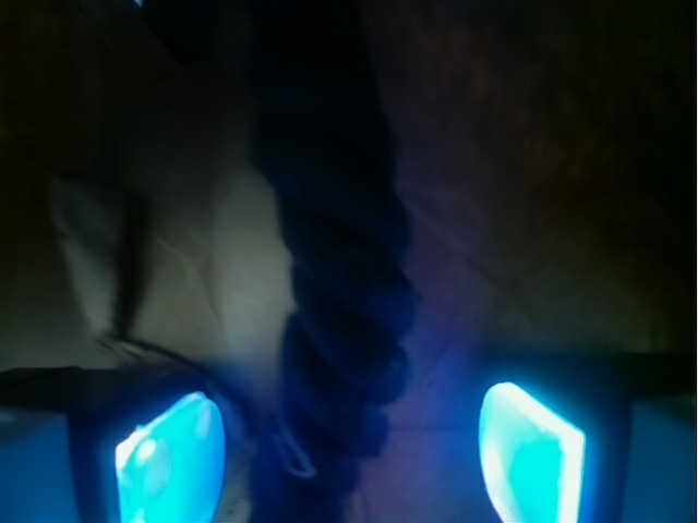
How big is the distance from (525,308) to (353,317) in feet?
0.106

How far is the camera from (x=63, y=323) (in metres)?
0.069

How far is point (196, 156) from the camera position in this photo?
0.238 feet

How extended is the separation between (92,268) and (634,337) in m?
0.108

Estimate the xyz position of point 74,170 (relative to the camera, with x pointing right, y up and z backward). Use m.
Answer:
(-0.055, 0.021, -0.073)

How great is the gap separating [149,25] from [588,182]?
0.308ft

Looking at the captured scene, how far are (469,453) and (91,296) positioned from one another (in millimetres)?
80

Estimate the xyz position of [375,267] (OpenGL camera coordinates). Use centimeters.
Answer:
(0.8, 0.0, -6.9)

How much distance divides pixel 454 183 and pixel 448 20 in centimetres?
3.1

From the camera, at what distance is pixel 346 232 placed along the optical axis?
0.070 m

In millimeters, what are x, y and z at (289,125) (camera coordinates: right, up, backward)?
(-9, 29, -73)

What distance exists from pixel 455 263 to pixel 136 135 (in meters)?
0.070

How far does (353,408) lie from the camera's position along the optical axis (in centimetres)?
6.7

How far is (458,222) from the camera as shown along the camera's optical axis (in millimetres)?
69

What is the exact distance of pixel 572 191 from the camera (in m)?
0.066

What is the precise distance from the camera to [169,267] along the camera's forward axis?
2.78 inches

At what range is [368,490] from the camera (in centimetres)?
6.6

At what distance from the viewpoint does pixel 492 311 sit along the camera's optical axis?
0.220ft
